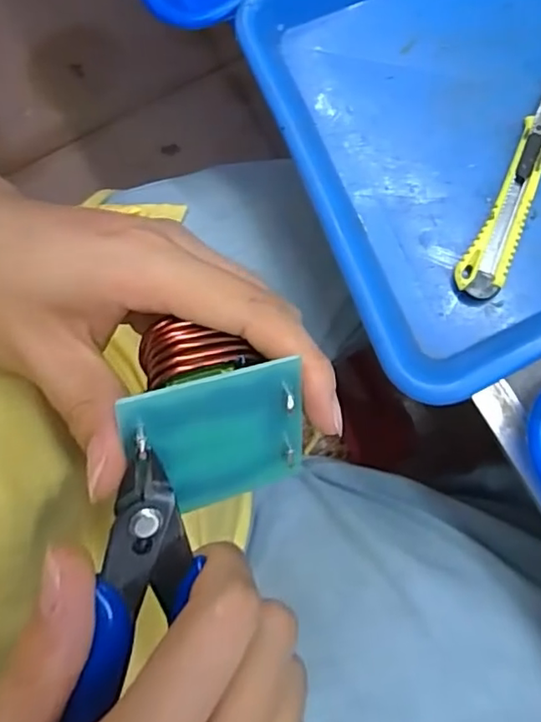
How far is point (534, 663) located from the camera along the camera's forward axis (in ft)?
1.128

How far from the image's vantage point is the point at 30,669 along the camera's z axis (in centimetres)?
15.8

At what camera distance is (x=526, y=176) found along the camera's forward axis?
267 millimetres

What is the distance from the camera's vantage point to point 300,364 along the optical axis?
0.162 m

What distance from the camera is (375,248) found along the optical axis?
292 millimetres

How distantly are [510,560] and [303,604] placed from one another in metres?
0.132

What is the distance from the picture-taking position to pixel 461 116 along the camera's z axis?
0.287 m

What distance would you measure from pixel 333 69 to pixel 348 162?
2.41 inches

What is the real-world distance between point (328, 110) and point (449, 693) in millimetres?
338

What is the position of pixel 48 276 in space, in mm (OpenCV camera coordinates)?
(-57, -27, 169)

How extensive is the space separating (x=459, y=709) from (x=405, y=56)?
0.376m

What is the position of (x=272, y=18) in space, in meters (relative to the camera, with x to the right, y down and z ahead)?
(0.000, -0.201, 0.295)

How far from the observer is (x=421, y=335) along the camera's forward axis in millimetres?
284

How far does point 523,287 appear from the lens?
0.275 m

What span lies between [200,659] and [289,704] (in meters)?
0.042

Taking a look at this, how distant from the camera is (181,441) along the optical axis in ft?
0.548

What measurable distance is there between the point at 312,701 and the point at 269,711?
0.235m

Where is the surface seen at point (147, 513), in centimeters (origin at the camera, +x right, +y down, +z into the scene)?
(-2.6, 3.2, 16.0)
